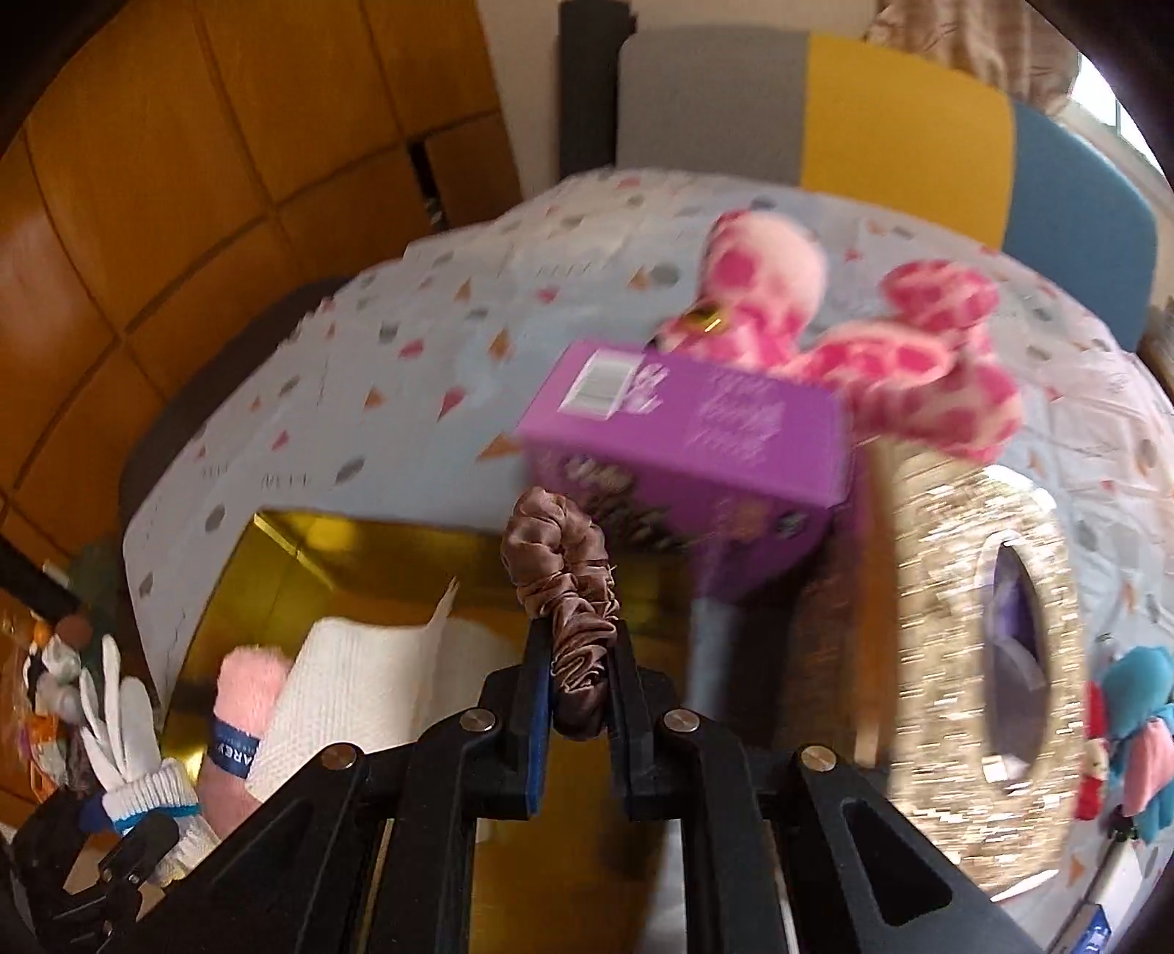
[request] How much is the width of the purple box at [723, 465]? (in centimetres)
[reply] 7.9 cm
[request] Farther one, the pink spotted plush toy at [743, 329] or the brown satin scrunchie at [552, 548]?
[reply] the pink spotted plush toy
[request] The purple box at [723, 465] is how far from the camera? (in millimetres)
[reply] 141 mm
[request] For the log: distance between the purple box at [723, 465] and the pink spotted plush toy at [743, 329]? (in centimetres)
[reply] 10.2 cm
